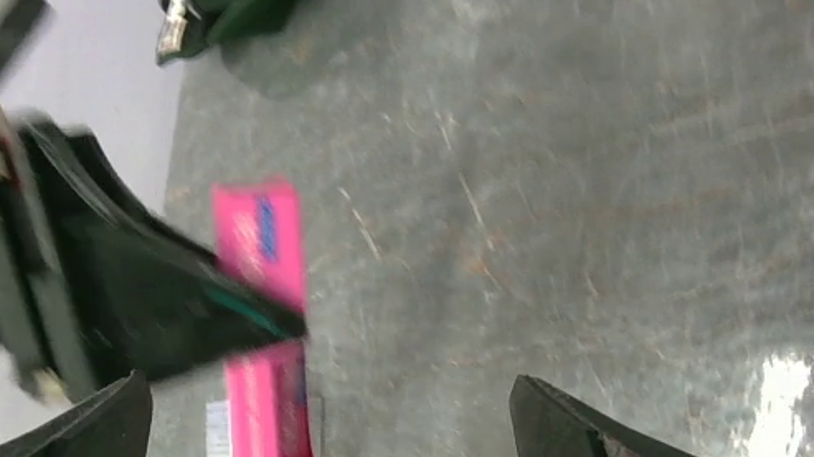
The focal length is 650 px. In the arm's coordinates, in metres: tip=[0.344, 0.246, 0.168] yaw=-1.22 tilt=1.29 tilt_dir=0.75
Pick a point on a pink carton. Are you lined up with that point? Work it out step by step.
Pink carton: at (260, 218)
Spot straight below the gripper: (676, 410)
Gap right in the image ≈ -0.079 m
Gap up in the image ≈ 0.072 m
Image right, in the arm's axes = (cos(yaw), sin(yaw)) = (cos(-1.22), sin(-1.22)) = (0.344, -0.939)
Image up, in the arm's axes = (-sin(yaw), cos(yaw)) = (0.939, 0.344)
Move = gap right × image right + gap up × image up = -0.079 × (0.344, -0.939) + 0.072 × (0.939, 0.344) = (0.040, 0.099) m
New position = tip + move = (0.344, 0.246) + (0.040, 0.099) = (0.384, 0.345) m
Length of the move = √(0.040² + 0.099²) = 0.107 m
Lined up (within 0.02 m)? 0.107 ≥ 0.02, so no
